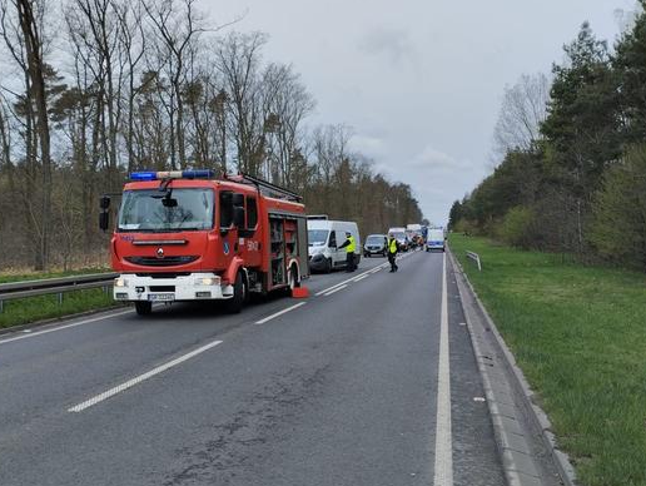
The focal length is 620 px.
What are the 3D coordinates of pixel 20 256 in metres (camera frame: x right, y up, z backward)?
(-15.64, -0.68, -32.36)

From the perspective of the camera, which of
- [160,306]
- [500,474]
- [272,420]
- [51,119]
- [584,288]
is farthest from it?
[51,119]

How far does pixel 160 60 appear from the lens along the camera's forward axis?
33.2m

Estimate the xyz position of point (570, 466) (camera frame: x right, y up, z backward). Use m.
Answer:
(1.75, -1.58, -4.32)

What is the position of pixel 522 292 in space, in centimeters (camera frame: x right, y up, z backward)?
(581, -144, -1783)

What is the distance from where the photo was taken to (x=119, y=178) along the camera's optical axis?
1342 inches

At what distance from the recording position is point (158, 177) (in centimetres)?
1351

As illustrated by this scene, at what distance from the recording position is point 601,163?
31.0 m

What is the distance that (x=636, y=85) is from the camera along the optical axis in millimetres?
22538

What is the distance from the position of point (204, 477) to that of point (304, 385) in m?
2.84

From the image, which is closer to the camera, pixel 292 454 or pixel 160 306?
pixel 292 454

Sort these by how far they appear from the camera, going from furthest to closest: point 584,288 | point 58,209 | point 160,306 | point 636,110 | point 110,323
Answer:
1. point 58,209
2. point 636,110
3. point 584,288
4. point 160,306
5. point 110,323

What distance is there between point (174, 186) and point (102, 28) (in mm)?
20612

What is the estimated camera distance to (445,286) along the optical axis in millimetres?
21180

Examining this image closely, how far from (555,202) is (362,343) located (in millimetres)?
34882

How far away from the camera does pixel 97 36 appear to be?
29882mm

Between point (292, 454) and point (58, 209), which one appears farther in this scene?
point (58, 209)

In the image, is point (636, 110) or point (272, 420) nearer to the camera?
point (272, 420)

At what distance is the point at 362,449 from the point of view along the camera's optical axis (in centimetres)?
502

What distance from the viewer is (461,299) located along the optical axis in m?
17.0

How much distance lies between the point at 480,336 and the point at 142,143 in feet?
91.4

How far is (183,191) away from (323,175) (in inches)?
2185

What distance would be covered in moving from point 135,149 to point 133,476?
107 ft
